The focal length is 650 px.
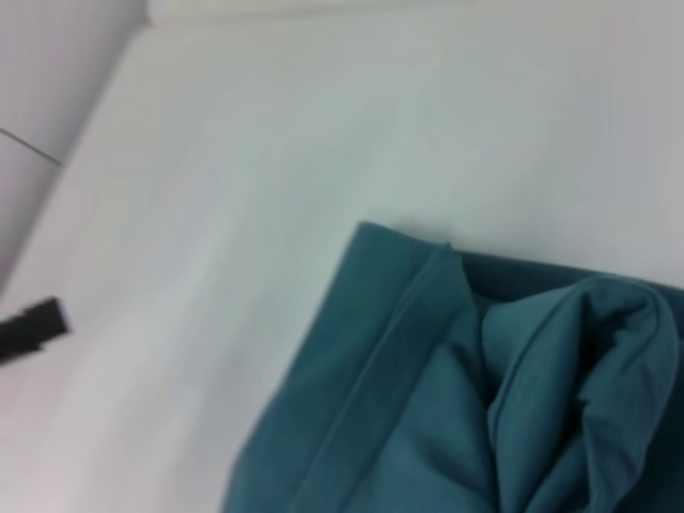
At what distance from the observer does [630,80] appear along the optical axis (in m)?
0.33

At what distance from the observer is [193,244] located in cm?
49.4

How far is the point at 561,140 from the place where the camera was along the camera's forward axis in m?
0.34

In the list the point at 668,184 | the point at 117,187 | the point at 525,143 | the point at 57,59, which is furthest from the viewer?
the point at 57,59

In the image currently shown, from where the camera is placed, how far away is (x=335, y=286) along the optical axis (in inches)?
15.29

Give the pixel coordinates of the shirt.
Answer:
[429,405]

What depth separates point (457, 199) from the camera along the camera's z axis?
0.36 m

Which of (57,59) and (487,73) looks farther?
(57,59)

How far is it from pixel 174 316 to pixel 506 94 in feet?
0.91

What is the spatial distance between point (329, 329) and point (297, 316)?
0.04 metres

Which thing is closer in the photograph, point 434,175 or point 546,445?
point 546,445

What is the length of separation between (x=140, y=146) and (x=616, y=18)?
1.363 feet

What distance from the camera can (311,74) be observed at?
484 millimetres

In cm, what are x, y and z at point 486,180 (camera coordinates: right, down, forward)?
(7.6, -4.4, 35.8)

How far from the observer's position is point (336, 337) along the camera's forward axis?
14.45 inches

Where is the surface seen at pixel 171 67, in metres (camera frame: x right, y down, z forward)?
(-0.167, -0.181, 0.615)

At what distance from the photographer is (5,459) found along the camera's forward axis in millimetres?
538

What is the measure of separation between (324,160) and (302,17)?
0.15 meters
